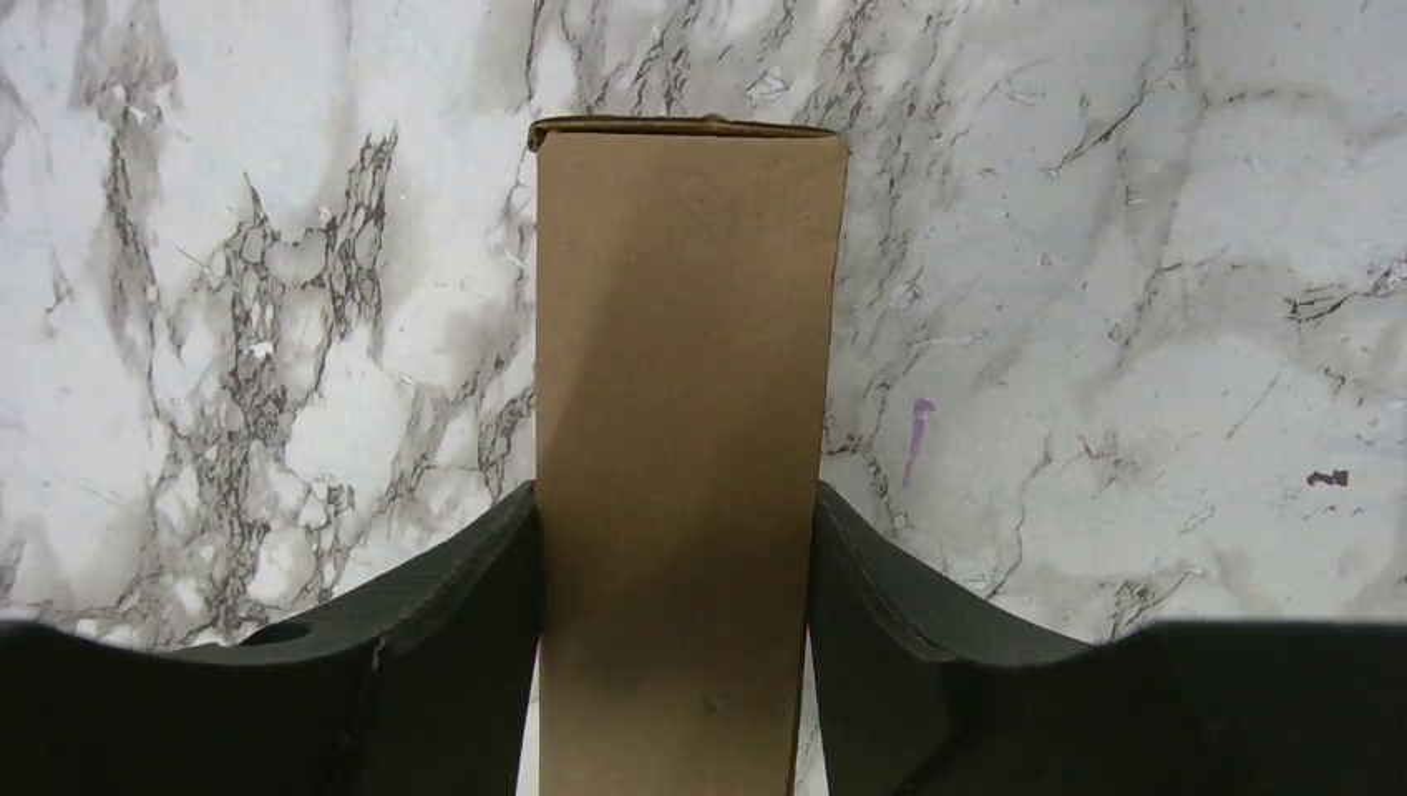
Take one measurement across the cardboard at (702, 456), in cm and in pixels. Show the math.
Physical size ≈ 4.9 cm
Opposite edges: (538, 456), (818, 456)
Size in pixels = 818 - 538 = 280 px
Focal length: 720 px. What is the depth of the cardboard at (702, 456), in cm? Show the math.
Depth = focal length · physical size / size in pixels = 720 · 4.9 / 280 = 12.6 cm
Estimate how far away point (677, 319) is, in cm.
11.9
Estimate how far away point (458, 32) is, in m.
0.210
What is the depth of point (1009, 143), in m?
0.187
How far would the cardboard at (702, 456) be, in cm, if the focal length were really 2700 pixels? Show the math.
Depth = focal length · physical size / size in pixels = 2700 · 4.9 / 280 = 47.3 cm
